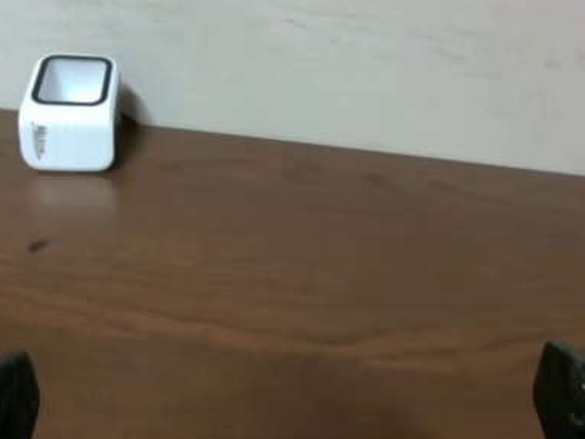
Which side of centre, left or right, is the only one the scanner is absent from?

right

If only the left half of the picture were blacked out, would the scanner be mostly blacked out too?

yes

